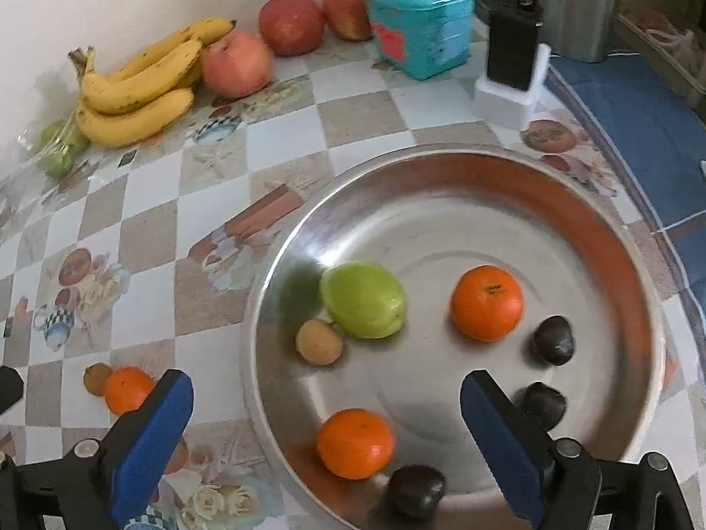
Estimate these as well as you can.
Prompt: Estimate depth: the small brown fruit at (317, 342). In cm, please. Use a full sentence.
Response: In camera coordinates, the small brown fruit at (317, 342) has a depth of 18.9 centimetres.

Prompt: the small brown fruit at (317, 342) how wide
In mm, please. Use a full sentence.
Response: The physical width of the small brown fruit at (317, 342) comes out to 26 millimetres.

